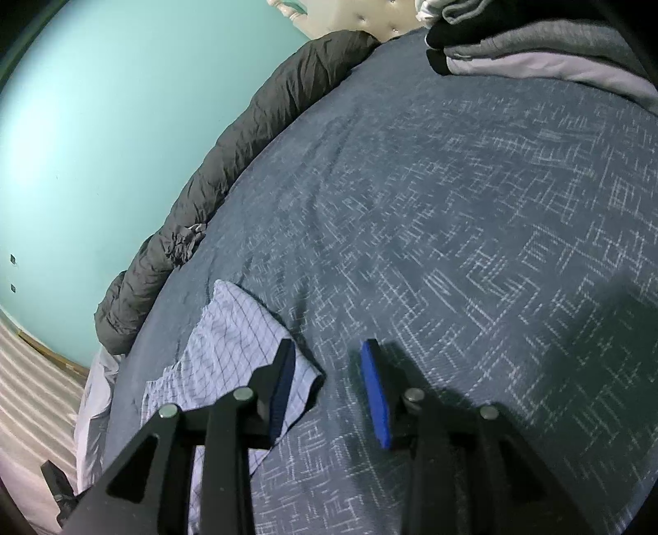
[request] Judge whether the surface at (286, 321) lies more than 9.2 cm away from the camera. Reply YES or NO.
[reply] YES
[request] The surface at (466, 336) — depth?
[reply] 9.7 cm
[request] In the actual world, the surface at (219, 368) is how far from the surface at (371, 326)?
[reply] 17.0 cm
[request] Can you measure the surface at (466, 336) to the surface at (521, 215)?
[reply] 7.1 cm
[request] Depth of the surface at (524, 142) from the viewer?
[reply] 11.4 cm
